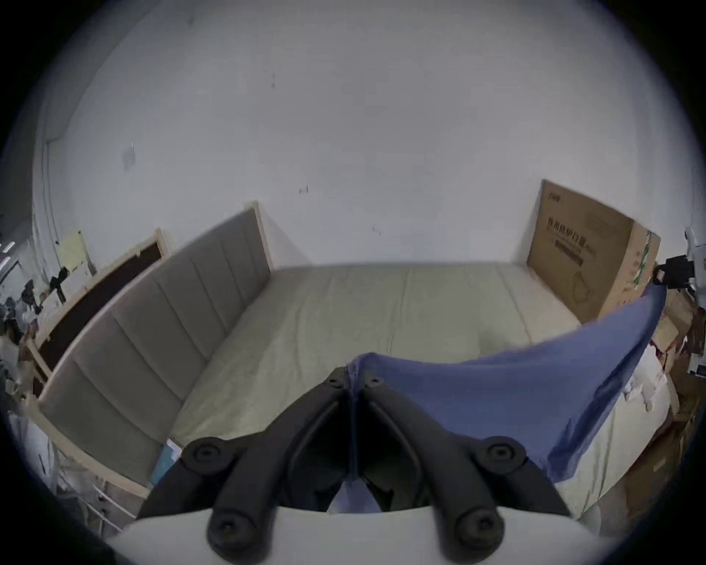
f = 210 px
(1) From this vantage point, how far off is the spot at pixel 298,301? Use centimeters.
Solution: It's 83 cm away.
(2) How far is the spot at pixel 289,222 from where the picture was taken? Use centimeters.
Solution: About 100 cm.
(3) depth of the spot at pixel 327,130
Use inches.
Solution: 29 in or so.
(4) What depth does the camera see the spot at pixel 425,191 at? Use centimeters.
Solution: Roughly 87 cm from the viewpoint.
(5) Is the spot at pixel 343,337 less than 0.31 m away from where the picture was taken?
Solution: No.
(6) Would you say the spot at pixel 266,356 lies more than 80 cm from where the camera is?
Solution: No.
